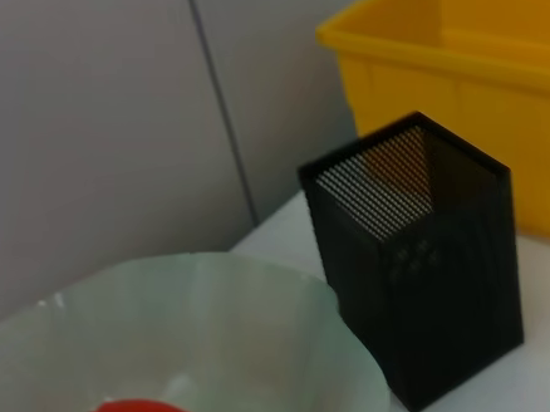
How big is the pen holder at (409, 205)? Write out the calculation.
Real size ≈ 12.6 cm
Edges: (373, 134), (484, 366)
Apparent size = sqrt((484 - 373)^2 + (366 - 134)^2) = 257 px
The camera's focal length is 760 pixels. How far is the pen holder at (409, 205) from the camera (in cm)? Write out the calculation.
Distance from the camera = focal length * real size / apparent size = 760 * 12.6 / 257 = 37.3 cm
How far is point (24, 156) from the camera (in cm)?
39.7
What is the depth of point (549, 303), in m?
0.410
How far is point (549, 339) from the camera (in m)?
0.390
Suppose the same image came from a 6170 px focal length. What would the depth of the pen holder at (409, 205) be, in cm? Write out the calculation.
Distance from the camera = focal length * real size / apparent size = 6170 * 12.6 / 257 = 302.5 cm
